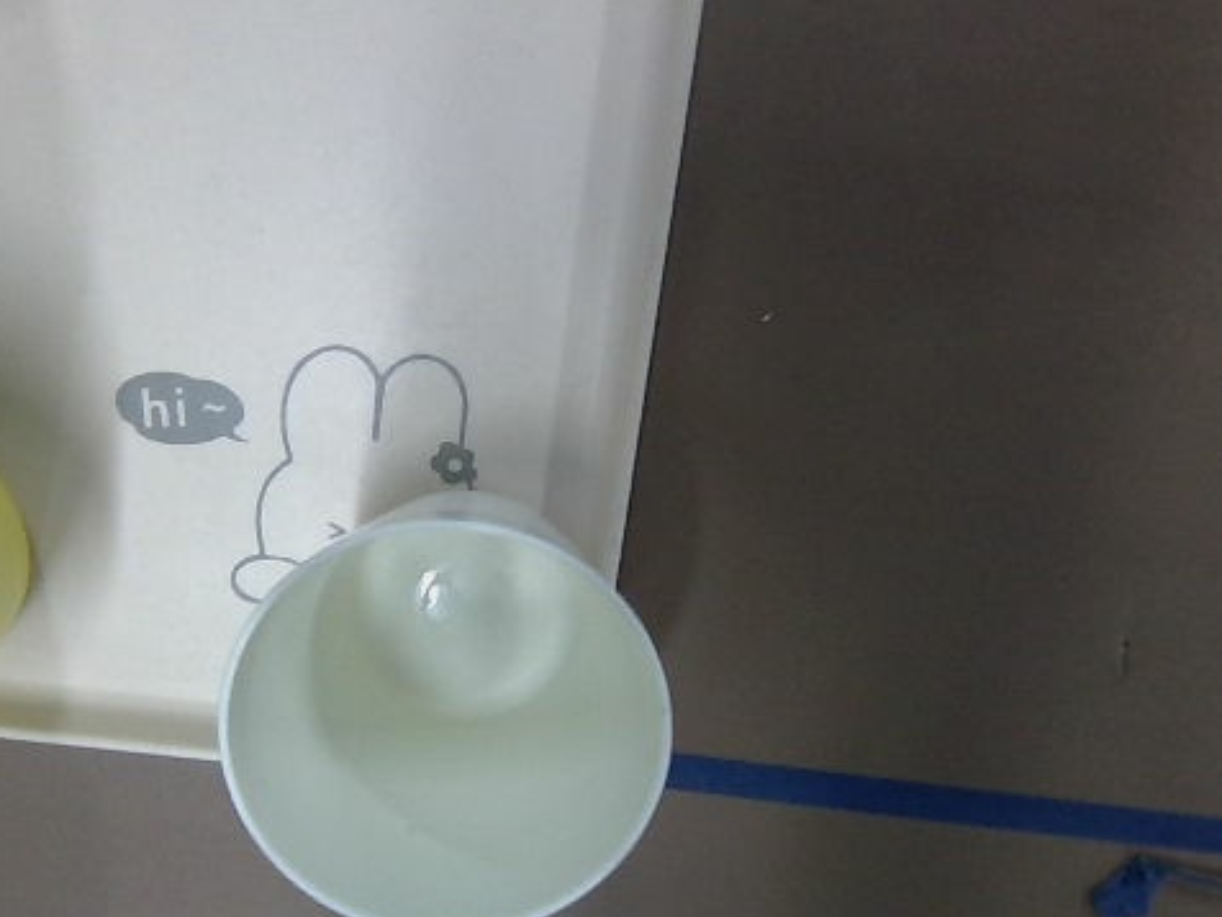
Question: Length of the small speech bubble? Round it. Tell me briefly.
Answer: About 3 cm.

